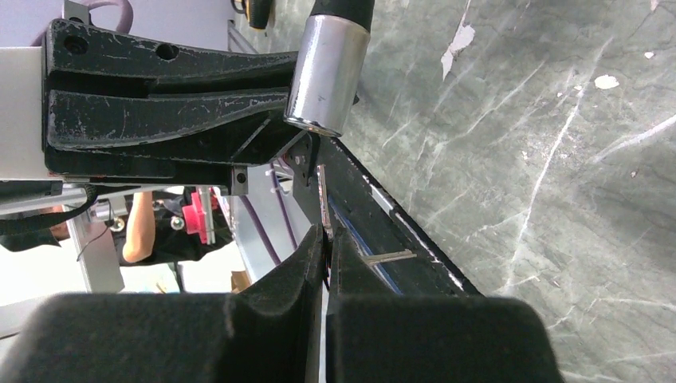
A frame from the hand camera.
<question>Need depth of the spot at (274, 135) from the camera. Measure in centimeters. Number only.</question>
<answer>18.3</answer>
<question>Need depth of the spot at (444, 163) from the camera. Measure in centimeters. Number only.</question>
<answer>22.4</answer>
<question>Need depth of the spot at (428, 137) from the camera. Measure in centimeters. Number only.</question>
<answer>23.3</answer>
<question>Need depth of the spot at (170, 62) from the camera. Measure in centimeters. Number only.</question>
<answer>14.7</answer>
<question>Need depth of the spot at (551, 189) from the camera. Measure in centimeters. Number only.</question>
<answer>16.5</answer>
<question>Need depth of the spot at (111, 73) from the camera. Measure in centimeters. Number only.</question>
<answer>14.0</answer>
